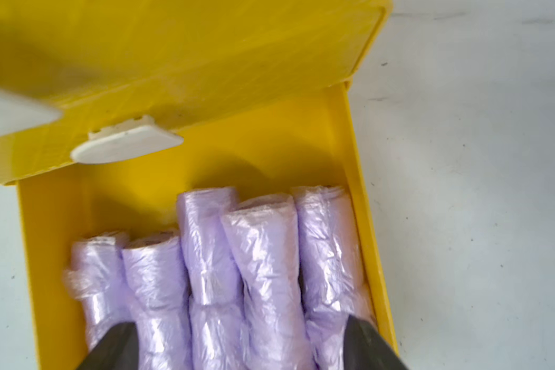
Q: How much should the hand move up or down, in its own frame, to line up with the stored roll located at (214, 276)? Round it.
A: down: 7 centimetres
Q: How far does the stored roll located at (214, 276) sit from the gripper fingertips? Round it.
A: 11 centimetres
